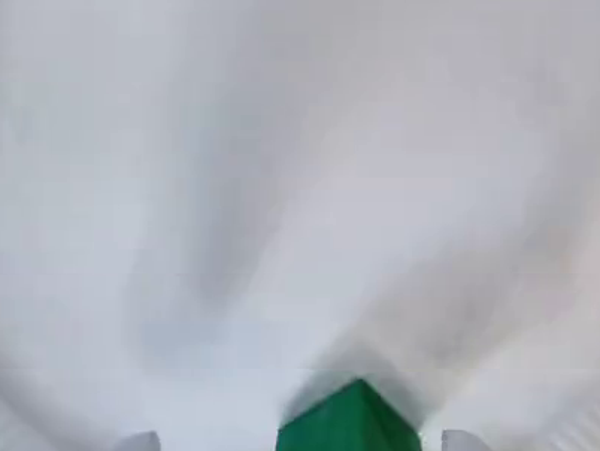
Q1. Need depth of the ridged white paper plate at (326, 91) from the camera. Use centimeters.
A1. Depth: 8.9 centimetres.

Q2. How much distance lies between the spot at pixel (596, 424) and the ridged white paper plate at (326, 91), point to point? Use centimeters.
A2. 9.7 centimetres or so.

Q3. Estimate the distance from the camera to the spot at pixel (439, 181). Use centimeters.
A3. Close to 9.5 centimetres.

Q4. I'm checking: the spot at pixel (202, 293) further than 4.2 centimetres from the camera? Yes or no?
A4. yes

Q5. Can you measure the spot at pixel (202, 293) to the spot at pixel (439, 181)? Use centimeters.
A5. 5.0 centimetres

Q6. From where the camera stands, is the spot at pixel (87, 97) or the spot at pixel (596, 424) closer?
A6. The closer one is the spot at pixel (87, 97).

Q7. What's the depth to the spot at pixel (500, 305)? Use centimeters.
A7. It's roughly 10.5 centimetres from the lens.

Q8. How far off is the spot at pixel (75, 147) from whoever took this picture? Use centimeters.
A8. 9.0 centimetres from the camera.

